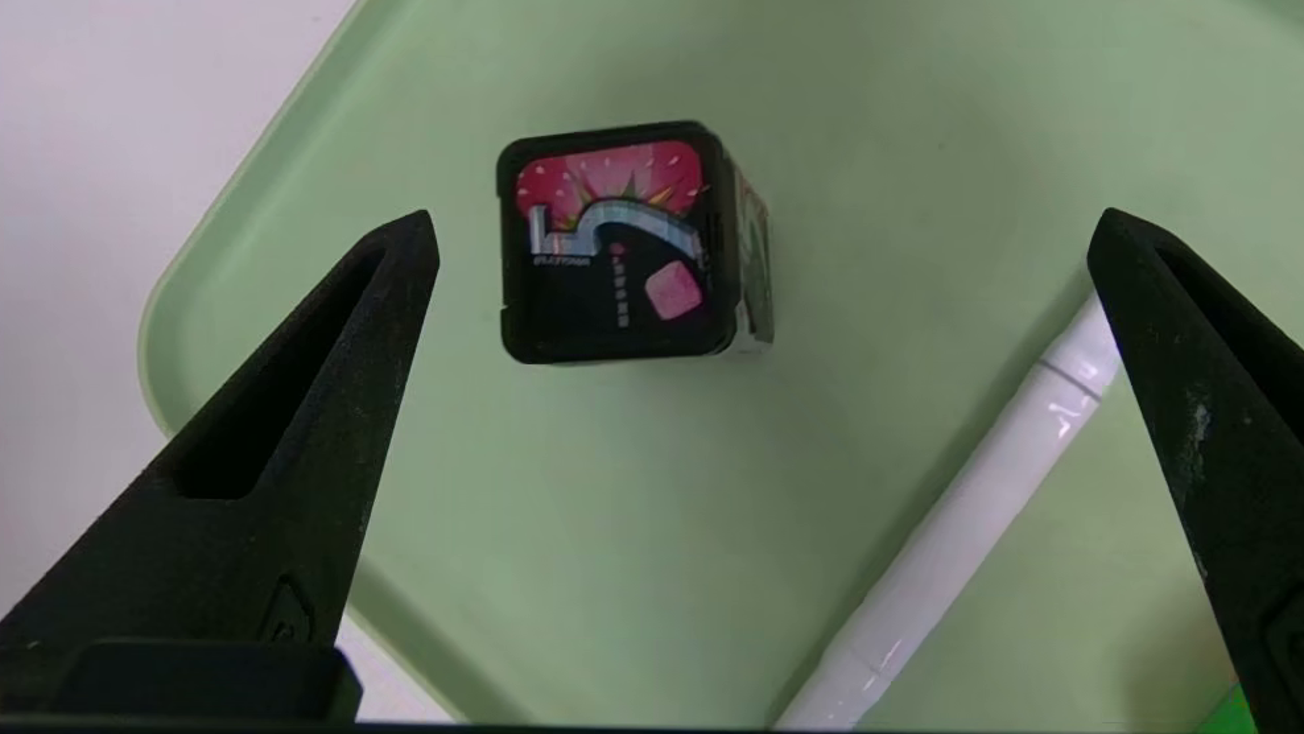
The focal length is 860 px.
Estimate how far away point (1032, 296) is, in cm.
21.2
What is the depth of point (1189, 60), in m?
0.210
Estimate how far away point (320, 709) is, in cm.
5.5
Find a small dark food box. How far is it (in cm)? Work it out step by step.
Location: (635, 214)
Opposite edges: (626, 128), (639, 357)
Size in the image = sqrt((639 - 626)^2 + (357 - 128)^2) = 229 px
Actual size ≈ 4.1 cm
Distance from the camera = focal length * actual size / size in the image = 860 * 4.1 / 229 = 15.4 cm
